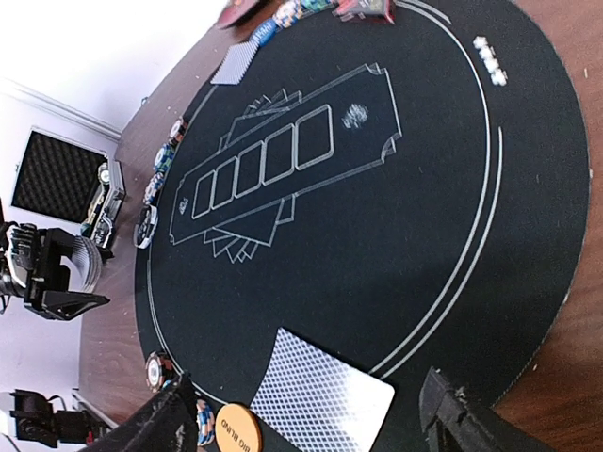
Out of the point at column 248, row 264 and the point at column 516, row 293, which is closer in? The point at column 516, row 293
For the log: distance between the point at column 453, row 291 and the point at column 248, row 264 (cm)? 14.9 cm
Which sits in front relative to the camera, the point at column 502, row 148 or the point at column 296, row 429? The point at column 502, row 148
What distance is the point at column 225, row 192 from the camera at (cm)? 28.5 cm
